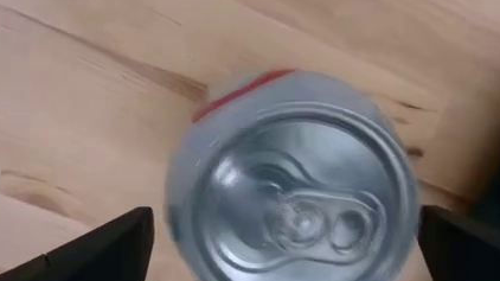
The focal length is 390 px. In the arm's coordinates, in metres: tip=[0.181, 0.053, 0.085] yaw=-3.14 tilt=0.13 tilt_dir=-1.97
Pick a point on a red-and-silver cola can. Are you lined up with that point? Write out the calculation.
Red-and-silver cola can: at (290, 214)
Spot straight below the gripper: (291, 220)
Gap right in the picture ≈ -0.004 m
Gap up in the picture ≈ 0.011 m
Picture right, in the arm's axes = (cos(yaw), sin(yaw)) = (cos(-3.14), sin(-3.14)) = (-1.000, -0.002)
Picture up, in the arm's axes = (-sin(yaw), cos(yaw)) = (0.002, -1.000)
Move = gap right × picture right + gap up × picture up = -0.004 × (-1.000, -0.002) + 0.011 × (0.002, -1.000) = (0.004, -0.011) m
New position = tip + move = (0.181, 0.053) + (0.004, -0.011) = (0.185, 0.042) m
Distance to move = √(0.004² + (-0.011)²) = 0.012 m
Lined up (within 0.02 m)? 0.012 < 0.02, so yes
